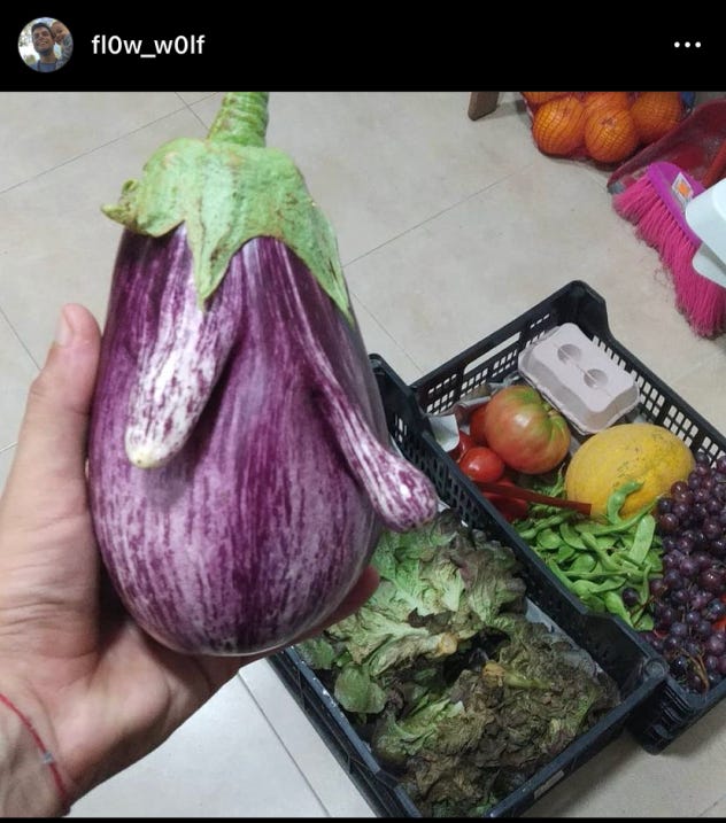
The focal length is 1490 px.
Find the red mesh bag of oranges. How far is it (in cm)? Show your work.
Pixel: (601, 122)
Edges: (532, 125), (686, 115)
Apparent size = √((686 − 532)² + (125 − 115)²) = 154 px
Real size ≈ 21.3 cm
Depth = focal length × real size ÷ apparent size = 1490 × 21.3 ÷ 154 = 206.1 cm
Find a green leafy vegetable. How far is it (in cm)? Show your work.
Pixel: (456, 672)
Edges: (378, 545), (527, 777)
Apparent size = √((527 − 378)² + (777 − 545)²) = 276 px
Real size ≈ 27.9 cm
Depth = focal length × real size ÷ apparent size = 1490 × 27.9 ÷ 276 = 150.6 cm
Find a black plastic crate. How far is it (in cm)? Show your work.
Pixel: (539, 592)
Edges: (373, 355), (532, 802)
Apparent size = √((532 − 373)² + (802 − 355)²) = 474 px
Real size ≈ 49.5 cm
Depth = focal length × real size ÷ apparent size = 1490 × 49.5 ÷ 474 = 155.6 cm
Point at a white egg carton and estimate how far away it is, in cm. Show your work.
Pixel: (579, 379)
Edges: (532, 343), (626, 413)
Apparent size = √((626 − 532)² + (413 − 343)²) = 117 px
Real size ≈ 13.4 cm
Depth = focal length × real size ÷ apparent size = 1490 × 13.4 ÷ 117 = 170.6 cm
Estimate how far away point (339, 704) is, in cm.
152.2
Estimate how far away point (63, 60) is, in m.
2.027
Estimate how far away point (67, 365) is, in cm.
115.3
